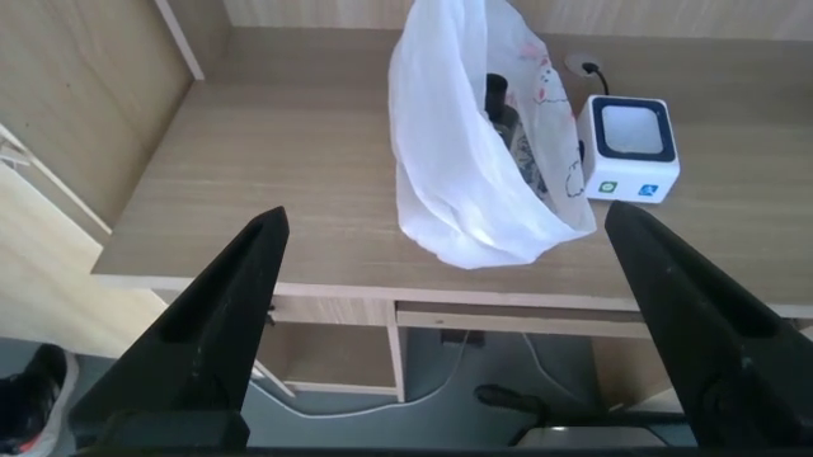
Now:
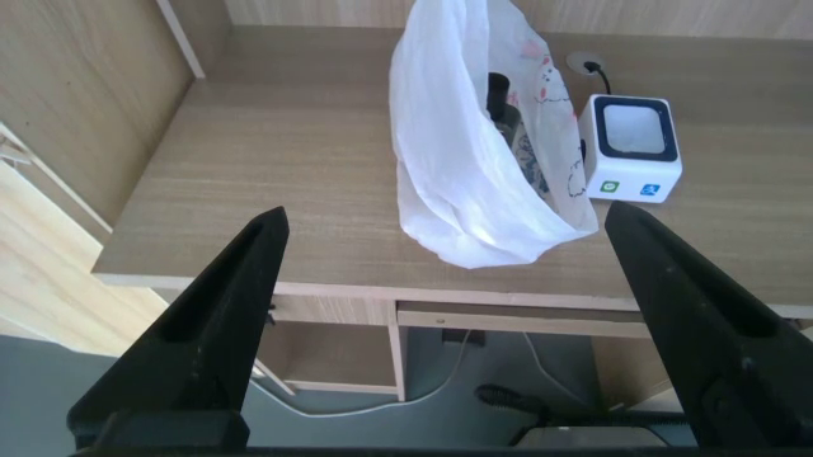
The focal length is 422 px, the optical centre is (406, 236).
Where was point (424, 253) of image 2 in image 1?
[423, 253]
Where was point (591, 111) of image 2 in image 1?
[589, 111]
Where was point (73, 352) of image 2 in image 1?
[72, 353]
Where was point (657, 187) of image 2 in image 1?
[655, 187]
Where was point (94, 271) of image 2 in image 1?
[93, 272]
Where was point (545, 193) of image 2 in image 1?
[544, 194]
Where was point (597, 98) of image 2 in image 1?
[595, 99]
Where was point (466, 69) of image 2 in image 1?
[464, 70]
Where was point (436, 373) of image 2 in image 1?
[435, 374]
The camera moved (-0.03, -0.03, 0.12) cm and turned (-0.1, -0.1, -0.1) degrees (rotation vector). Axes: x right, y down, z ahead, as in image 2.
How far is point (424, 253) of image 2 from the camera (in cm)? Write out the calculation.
In image 1: (423, 253)
Lens distortion: small
With the camera's turn undone = (423, 253) rotated by (0.1, 0.1, 0.1) degrees = (424, 252)
Disparity in y = 252 - 253 = -1 px, too small to triangulate
Depth by eye ≈ 44.6 cm
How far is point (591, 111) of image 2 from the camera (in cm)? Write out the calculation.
In image 1: (589, 111)
Lens distortion: small
With the camera's turn undone = (589, 111) rotated by (0.1, 0.1, 0.1) degrees = (590, 110)
Disparity in x = 590 - 591 = -1 px, too small to triangulate
Depth by eye ≈ 48.0 cm
